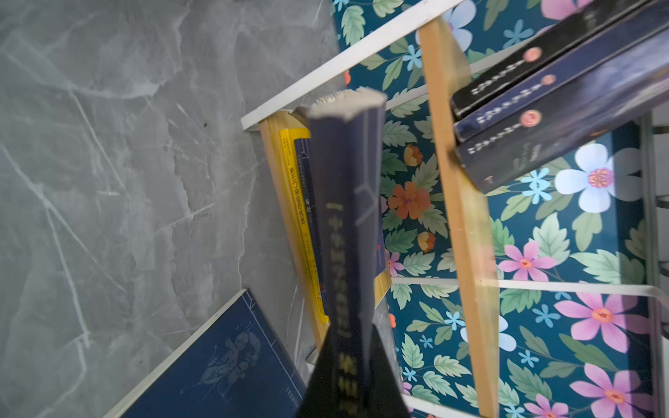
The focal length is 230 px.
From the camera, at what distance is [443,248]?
1.465ft

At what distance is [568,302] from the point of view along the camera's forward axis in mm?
368

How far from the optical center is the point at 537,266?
0.380 meters

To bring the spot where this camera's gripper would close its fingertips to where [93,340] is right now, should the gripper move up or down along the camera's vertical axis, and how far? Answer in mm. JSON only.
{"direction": "down", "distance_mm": 34}

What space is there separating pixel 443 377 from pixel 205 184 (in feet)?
1.870

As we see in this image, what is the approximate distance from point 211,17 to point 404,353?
0.639m

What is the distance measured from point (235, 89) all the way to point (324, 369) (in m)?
0.271

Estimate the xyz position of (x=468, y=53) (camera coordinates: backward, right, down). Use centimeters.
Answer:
(-36.8, 18.5, -21.8)

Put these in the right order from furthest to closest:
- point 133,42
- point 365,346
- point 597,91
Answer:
point 133,42 → point 597,91 → point 365,346

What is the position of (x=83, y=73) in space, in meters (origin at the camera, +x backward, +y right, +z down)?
(-0.160, -0.182, -0.081)

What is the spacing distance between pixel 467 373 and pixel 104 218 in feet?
1.965

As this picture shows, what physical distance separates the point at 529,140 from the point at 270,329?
27.4 centimetres

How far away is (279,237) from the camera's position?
284 mm

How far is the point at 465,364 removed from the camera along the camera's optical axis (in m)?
0.471

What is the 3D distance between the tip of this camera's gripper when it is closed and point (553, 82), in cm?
15.5

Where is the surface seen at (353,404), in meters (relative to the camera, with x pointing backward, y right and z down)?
(-0.062, 0.001, 0.051)

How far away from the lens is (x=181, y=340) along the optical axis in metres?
0.192

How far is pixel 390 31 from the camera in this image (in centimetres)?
15.1

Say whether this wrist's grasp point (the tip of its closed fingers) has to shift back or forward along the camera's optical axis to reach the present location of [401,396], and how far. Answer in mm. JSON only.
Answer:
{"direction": "back", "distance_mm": 33}

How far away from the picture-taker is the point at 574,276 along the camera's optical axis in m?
0.358

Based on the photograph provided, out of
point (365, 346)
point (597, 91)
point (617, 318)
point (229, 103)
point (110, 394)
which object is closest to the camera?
point (365, 346)

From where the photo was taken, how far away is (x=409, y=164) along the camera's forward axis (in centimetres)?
44.8

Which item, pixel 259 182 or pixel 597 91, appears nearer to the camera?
pixel 597 91

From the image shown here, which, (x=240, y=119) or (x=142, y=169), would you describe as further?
(x=240, y=119)

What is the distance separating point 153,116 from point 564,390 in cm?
66.3

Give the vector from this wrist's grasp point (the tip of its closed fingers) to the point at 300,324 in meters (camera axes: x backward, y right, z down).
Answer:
(-0.205, -0.061, 0.096)

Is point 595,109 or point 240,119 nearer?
point 595,109
